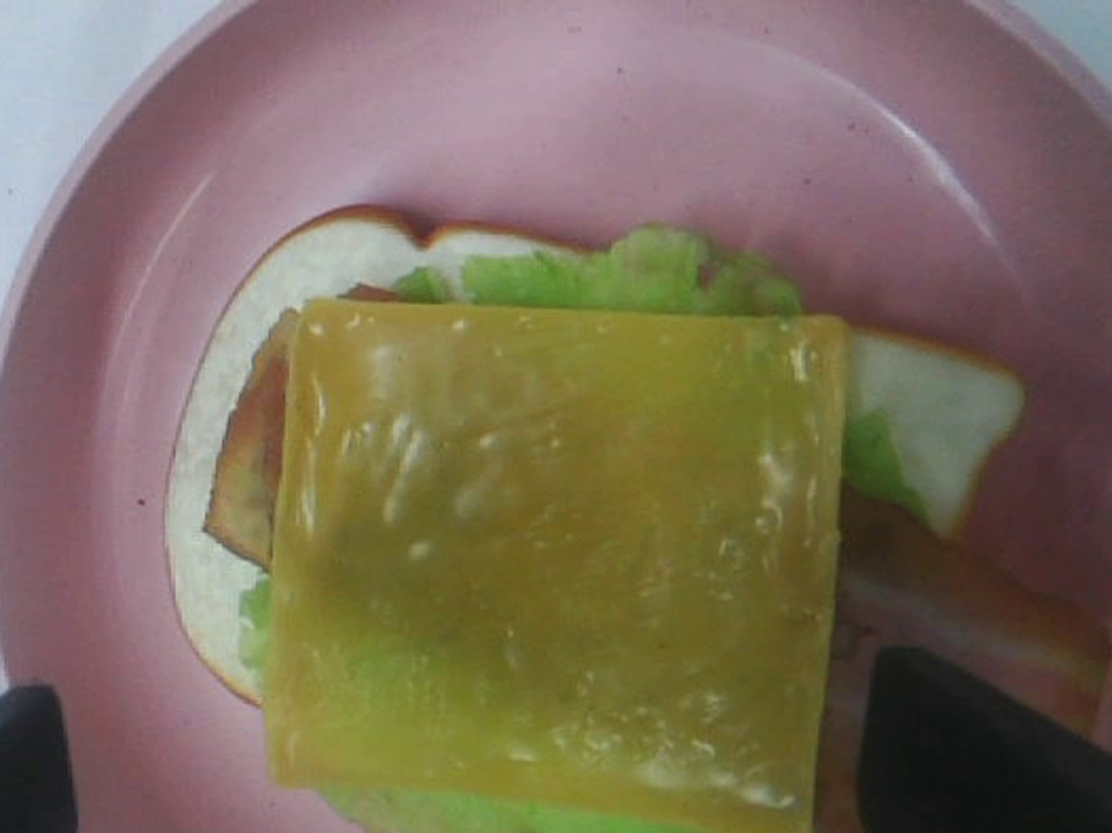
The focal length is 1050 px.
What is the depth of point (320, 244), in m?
0.19
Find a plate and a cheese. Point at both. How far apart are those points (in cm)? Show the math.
Plate: at (918, 157), depth: about 17.6 cm
Cheese: at (557, 538), depth: about 16.0 cm
Gap across the image: about 8.7 cm
Depth gap = 17.6 - 16.0 = 1.6 cm
Total distance = sqrt(gap across the image^2 + depth gap^2) = sqrt(8.7^2 + 1.6^2) = 8.8 cm
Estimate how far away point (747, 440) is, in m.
0.16
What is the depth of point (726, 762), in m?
0.16
